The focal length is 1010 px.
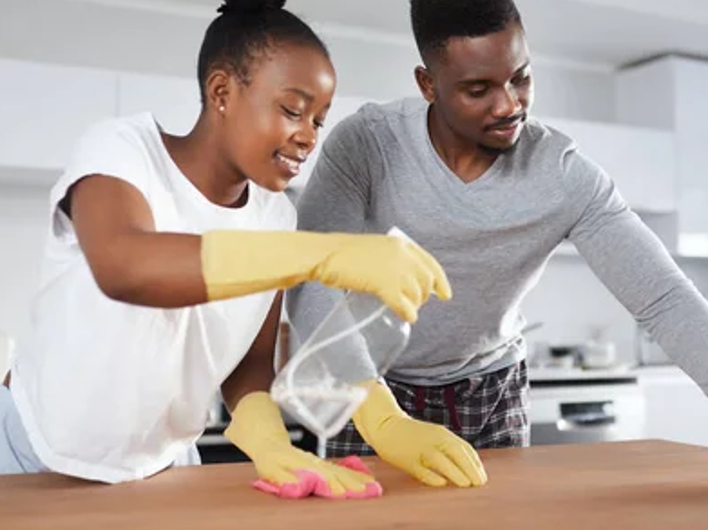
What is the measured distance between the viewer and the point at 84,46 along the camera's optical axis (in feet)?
13.4

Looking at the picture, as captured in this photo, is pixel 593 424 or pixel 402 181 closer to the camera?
pixel 402 181

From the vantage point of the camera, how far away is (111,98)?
3674mm

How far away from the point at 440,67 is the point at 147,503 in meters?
0.85

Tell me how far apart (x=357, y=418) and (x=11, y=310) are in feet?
9.20

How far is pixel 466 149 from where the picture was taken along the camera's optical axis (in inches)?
68.0

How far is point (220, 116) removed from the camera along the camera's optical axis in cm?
130

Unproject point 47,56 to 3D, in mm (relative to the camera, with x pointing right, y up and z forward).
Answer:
(-1217, 829, 3993)

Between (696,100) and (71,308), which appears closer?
(71,308)

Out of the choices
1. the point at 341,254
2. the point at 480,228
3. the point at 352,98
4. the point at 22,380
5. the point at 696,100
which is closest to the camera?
the point at 341,254

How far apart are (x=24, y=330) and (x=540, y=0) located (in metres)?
2.48

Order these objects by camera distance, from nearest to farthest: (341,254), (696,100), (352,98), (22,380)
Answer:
(341,254), (22,380), (352,98), (696,100)

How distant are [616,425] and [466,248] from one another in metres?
2.79

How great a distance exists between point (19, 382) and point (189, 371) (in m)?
0.22

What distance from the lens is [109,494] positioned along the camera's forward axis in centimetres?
116

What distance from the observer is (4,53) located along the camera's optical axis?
3919 millimetres

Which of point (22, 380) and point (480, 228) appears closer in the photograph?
point (22, 380)

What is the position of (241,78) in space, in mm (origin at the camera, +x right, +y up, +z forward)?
(-142, 236, 1268)

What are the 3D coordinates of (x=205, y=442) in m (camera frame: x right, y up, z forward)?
(-0.52, -0.62, 3.56)

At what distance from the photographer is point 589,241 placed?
5.52 ft

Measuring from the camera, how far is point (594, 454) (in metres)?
1.57

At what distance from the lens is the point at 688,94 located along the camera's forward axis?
4908 millimetres

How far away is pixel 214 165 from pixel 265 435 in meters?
0.35
